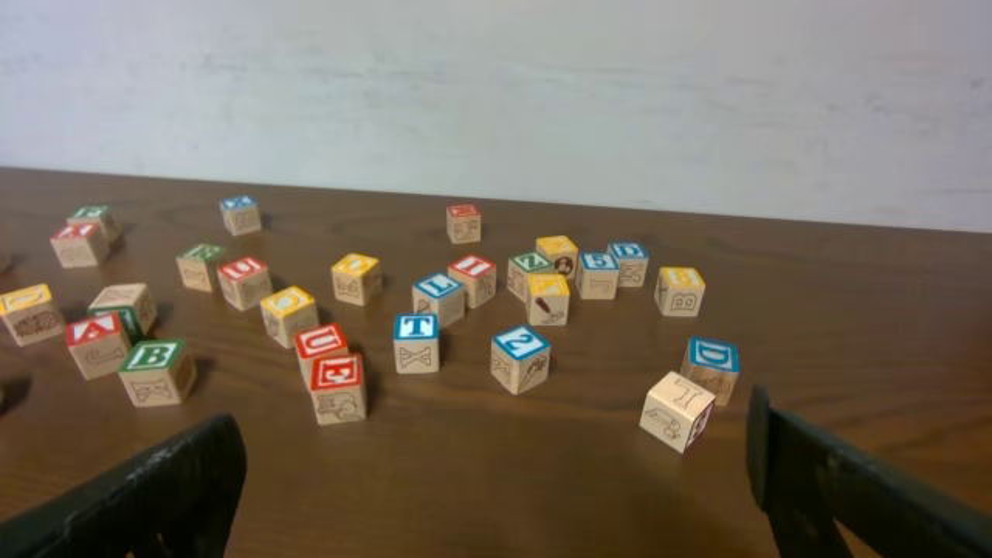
If someone pokes the right side of the block near (521,349) from the camera's perspective, does it slide closer or farther with respect to the green-bordered cube near (157,374)? closer
Someone behind the camera is looking at the block near (521,349). Which way should they turn their head to see the green-bordered cube near (157,374), left or right? left
